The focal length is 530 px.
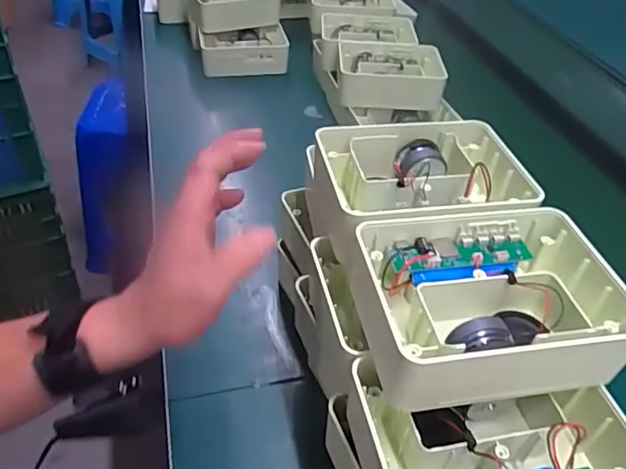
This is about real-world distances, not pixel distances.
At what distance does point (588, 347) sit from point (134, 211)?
135.4 centimetres

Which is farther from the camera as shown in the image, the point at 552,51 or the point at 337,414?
the point at 552,51

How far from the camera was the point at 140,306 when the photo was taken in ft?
1.07

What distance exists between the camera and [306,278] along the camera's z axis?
1.387ft

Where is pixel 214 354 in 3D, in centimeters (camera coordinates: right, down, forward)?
(-8.9, 10.8, 47.9)

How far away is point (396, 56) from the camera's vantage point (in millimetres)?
766

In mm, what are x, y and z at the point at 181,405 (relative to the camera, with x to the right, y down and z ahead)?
(-109, 143, 442)

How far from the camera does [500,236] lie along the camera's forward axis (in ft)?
1.17

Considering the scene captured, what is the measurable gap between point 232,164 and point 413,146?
0.478 ft

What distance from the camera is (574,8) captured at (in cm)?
159.3

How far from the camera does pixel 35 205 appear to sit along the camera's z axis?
1155 mm

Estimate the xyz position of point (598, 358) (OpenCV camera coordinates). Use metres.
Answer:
(0.150, 0.065, 0.283)

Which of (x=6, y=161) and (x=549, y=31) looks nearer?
(x=6, y=161)

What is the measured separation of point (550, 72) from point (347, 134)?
1.21 metres

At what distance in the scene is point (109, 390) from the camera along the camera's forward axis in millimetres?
358

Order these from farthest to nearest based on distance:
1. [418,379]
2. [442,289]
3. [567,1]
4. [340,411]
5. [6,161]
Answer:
[567,1] → [6,161] → [340,411] → [442,289] → [418,379]

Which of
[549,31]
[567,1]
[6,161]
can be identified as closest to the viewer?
[6,161]

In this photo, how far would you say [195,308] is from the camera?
1.023ft

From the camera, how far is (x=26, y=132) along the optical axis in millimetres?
1061

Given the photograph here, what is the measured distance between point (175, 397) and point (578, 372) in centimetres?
31.0

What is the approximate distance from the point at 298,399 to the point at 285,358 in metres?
0.04

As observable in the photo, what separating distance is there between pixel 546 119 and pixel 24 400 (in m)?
0.82
